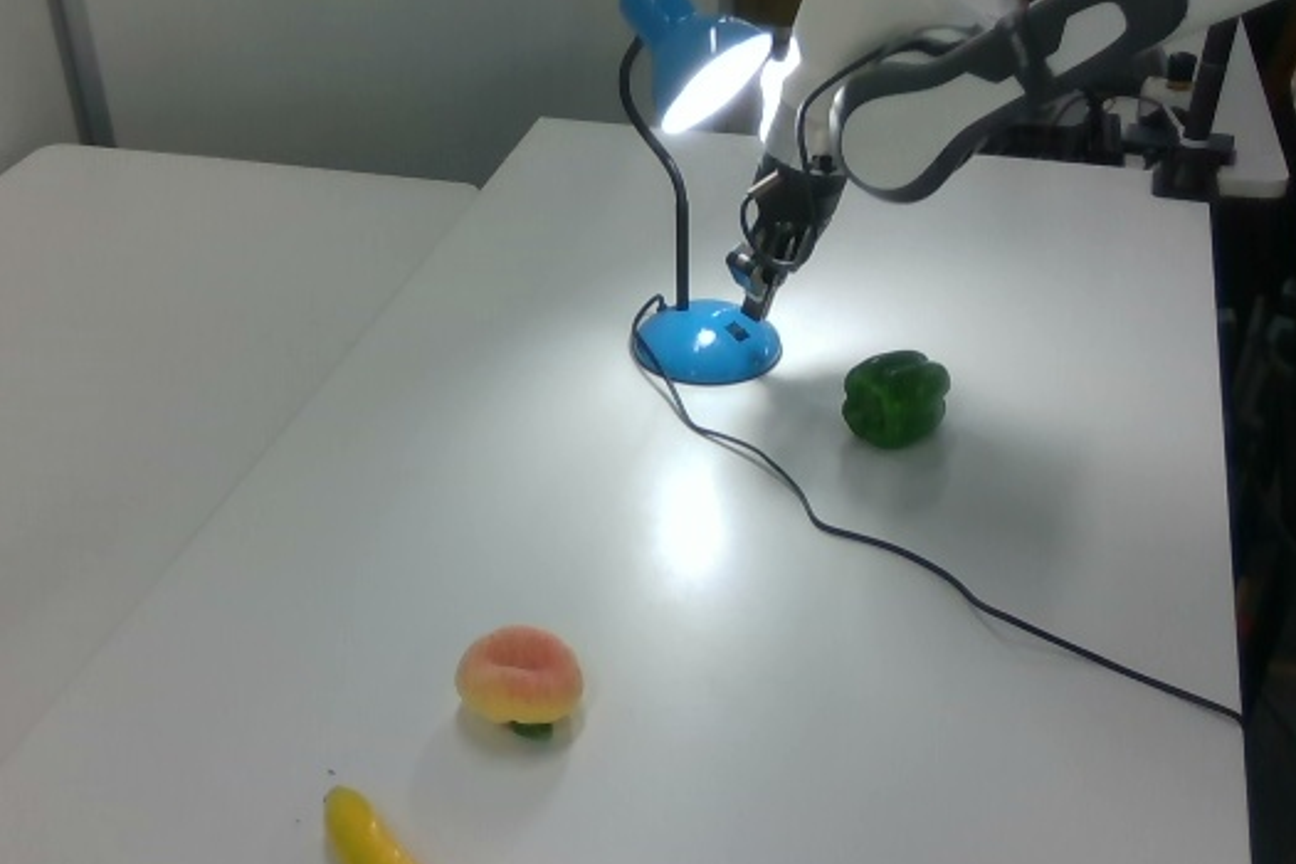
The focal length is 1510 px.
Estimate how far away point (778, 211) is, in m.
1.249
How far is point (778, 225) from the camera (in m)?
1.266
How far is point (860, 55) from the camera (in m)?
1.128
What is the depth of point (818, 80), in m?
1.155
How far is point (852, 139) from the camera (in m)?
1.067
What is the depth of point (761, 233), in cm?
127.1
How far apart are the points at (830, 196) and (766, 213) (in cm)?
5.4
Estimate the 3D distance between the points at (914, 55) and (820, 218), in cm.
20.2
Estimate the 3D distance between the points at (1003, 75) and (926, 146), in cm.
7.0
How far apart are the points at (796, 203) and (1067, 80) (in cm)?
28.7
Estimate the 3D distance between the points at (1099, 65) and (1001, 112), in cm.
6.8
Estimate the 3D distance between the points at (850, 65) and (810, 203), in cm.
13.2
